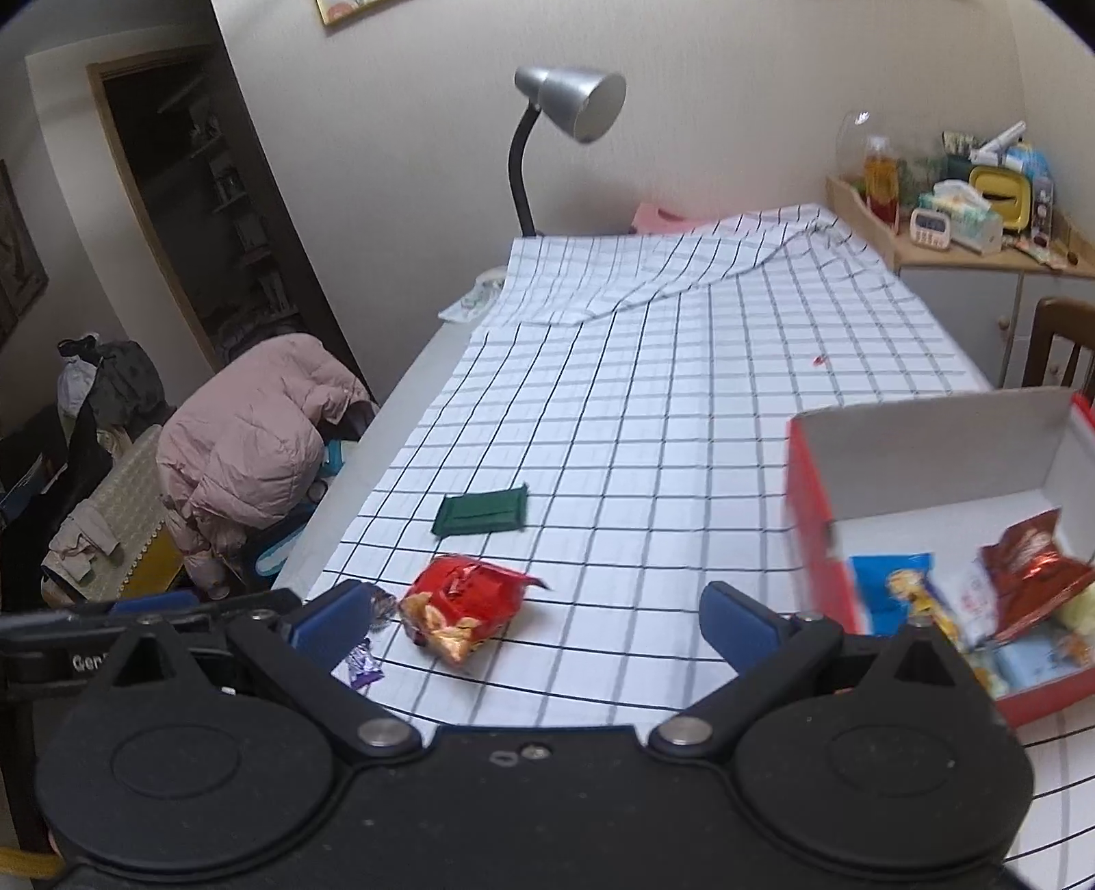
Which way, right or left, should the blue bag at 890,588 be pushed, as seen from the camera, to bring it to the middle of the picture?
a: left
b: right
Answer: a: left
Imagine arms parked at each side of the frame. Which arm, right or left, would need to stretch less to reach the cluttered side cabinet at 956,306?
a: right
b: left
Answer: a: right
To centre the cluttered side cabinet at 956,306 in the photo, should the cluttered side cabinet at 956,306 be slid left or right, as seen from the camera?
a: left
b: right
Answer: a: left
